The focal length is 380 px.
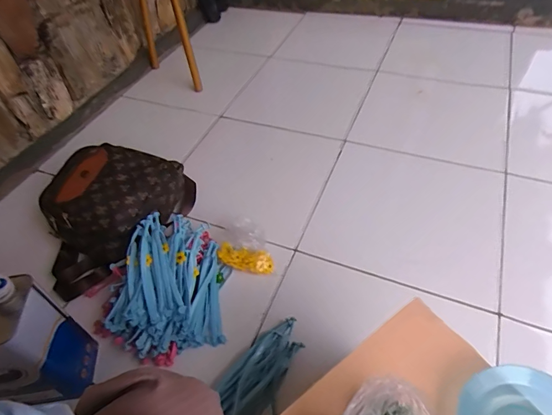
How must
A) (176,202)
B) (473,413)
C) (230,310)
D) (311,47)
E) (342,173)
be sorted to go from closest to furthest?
(473,413), (230,310), (176,202), (342,173), (311,47)

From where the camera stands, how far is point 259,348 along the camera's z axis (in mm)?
647

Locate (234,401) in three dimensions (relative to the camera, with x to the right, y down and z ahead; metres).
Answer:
(-0.067, 0.309, 0.598)

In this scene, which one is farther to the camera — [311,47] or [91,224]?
[311,47]

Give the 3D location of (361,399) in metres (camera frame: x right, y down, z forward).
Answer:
(0.075, 0.168, 0.334)

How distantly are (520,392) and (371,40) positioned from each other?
1249 mm

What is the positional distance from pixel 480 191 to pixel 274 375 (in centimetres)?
61.5

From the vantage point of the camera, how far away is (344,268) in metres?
0.80

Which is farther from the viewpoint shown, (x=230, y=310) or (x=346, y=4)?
(x=346, y=4)

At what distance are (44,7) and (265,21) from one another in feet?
2.65

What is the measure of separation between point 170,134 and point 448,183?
2.477 feet

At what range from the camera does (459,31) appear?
1379 millimetres

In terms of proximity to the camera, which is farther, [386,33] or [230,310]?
[386,33]

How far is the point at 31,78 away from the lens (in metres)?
0.94

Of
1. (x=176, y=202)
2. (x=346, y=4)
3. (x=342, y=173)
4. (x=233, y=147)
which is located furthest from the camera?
(x=346, y=4)

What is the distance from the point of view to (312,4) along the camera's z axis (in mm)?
1473

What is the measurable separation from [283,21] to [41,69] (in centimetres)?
91.4

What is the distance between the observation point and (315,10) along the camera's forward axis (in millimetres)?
1486

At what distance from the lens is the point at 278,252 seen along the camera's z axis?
0.80 meters

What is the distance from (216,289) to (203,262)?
2.31 inches

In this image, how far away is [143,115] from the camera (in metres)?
1.15

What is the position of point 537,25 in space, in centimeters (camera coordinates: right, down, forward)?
(88.4, -61.6, 132.3)

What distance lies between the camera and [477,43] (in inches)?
52.22
